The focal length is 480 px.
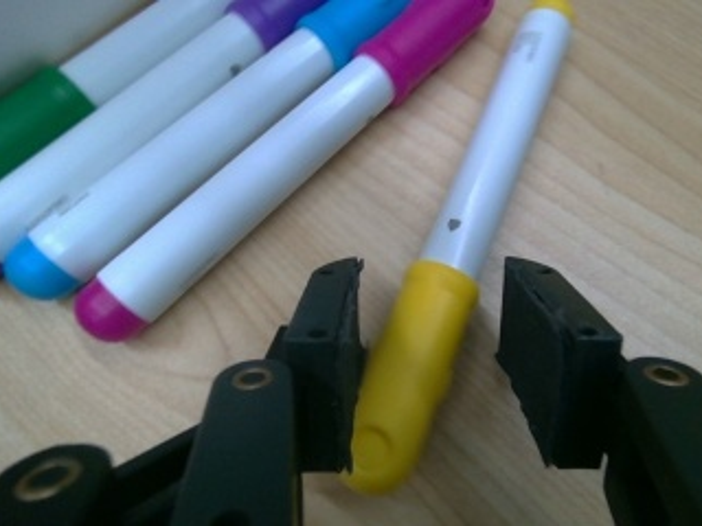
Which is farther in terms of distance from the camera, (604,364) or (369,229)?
(369,229)

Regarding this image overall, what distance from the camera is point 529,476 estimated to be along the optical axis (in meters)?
0.10

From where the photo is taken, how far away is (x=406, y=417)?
9.1 cm

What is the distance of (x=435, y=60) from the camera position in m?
0.12

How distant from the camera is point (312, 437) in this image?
0.07 m

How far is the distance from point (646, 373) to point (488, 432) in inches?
1.82

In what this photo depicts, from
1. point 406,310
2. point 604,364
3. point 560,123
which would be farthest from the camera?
point 560,123

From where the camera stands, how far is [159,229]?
106 millimetres

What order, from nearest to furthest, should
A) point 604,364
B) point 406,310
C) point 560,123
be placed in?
point 604,364 → point 406,310 → point 560,123

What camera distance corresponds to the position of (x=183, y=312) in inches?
4.50

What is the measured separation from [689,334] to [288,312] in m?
0.10

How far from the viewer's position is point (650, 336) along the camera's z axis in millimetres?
108

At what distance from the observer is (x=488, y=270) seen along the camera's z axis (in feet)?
0.38

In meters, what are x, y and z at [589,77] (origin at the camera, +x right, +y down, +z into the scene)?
(0.070, -0.054, 0.134)

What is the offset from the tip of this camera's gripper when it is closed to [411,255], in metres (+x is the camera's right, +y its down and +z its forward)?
(-0.003, -0.010, 0.006)

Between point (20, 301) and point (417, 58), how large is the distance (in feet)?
0.37

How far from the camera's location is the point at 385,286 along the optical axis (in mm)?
115

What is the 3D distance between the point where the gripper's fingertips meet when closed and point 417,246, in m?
0.01

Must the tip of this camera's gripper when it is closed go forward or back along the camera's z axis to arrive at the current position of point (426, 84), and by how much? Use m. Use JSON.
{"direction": "forward", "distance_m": 0.023}

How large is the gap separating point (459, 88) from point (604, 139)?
0.140 feet

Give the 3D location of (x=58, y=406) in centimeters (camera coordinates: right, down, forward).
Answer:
(-6.3, 3.1, 10.8)

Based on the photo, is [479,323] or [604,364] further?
[479,323]

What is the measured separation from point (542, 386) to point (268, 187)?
0.07 metres

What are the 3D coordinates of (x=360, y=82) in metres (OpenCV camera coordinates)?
(0.003, -0.044, 0.117)

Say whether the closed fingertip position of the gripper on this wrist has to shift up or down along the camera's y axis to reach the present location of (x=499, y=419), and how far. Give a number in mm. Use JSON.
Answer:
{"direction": "down", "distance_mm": 26}

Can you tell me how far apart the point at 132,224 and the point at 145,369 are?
3.2cm
